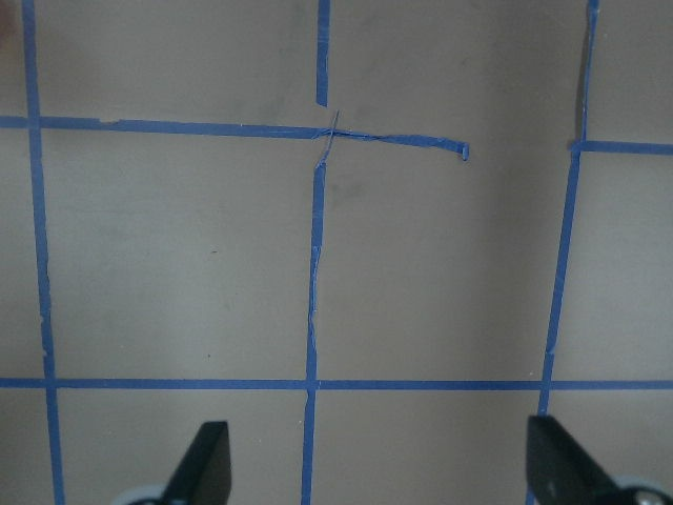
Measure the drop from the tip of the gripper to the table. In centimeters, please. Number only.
29.9
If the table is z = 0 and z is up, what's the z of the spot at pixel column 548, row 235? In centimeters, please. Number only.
0.0
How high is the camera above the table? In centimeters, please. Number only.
44.3
